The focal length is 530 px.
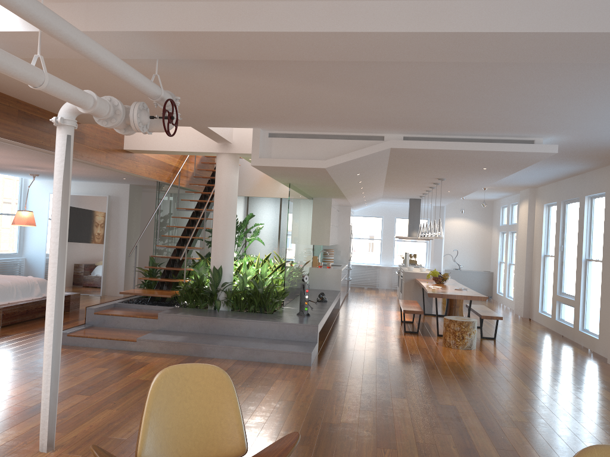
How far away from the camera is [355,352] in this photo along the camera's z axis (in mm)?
6822

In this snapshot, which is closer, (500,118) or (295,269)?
(500,118)

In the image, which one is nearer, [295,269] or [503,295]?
[295,269]

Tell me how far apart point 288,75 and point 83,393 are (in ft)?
10.6

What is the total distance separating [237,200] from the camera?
11.9 meters

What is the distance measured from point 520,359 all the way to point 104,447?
17.8 ft

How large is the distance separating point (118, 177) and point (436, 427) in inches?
293

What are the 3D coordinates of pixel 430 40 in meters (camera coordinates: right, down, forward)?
(0.71, -1.07, 3.00)

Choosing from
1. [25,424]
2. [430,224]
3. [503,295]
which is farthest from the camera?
[503,295]

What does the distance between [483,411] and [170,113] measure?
3.65 m

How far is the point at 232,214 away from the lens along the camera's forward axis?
7475mm

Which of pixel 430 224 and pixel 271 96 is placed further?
pixel 430 224

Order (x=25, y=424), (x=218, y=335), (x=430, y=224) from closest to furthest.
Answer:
1. (x=25, y=424)
2. (x=218, y=335)
3. (x=430, y=224)

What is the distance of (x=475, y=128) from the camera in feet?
18.4

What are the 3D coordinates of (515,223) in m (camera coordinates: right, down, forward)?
(5.05, -0.12, 12.67)

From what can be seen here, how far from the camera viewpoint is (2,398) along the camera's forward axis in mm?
4372

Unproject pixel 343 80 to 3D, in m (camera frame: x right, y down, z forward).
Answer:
(0.30, -1.16, 4.11)

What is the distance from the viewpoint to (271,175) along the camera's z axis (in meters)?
7.22

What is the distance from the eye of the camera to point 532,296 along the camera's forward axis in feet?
35.6

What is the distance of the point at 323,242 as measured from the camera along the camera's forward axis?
431 inches

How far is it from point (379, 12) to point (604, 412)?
13.8 ft

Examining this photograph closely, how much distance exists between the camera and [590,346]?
7.88 metres

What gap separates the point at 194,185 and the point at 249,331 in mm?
4744
